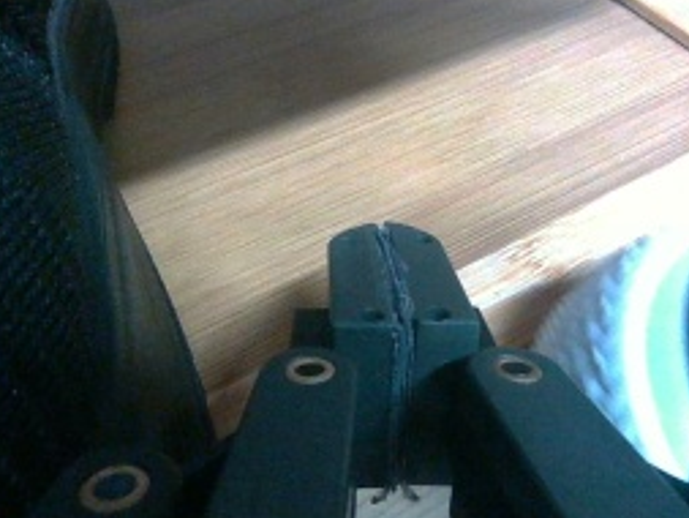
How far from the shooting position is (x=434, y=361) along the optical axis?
77 mm

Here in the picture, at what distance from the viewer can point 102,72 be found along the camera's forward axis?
0.145m

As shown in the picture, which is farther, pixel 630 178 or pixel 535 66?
pixel 535 66

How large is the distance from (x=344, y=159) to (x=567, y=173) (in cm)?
5.3

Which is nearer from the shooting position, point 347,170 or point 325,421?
point 325,421

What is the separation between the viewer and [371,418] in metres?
0.079

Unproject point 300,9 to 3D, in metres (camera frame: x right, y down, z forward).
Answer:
(-0.013, -0.075, 0.177)

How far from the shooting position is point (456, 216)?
5.29 inches

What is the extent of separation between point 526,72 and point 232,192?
88 millimetres

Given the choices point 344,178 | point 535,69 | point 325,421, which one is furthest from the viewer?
point 535,69

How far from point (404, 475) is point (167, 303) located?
2.29 inches

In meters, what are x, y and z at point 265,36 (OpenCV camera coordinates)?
(-0.023, -0.064, 0.169)

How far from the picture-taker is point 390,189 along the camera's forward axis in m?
0.138

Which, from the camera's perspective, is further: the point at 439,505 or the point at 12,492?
the point at 439,505

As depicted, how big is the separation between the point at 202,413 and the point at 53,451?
0.085 ft

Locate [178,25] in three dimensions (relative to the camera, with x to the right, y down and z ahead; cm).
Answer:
(-4.9, -6.9, 17.2)

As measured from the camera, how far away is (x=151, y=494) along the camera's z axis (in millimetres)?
54

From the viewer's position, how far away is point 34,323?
7.6 centimetres

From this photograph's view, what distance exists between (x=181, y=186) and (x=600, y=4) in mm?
139

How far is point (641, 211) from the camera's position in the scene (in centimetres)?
13.1

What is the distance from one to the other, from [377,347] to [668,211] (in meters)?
0.089

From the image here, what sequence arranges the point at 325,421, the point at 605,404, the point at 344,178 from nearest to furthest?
1. the point at 325,421
2. the point at 605,404
3. the point at 344,178

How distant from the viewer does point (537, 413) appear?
0.209 feet
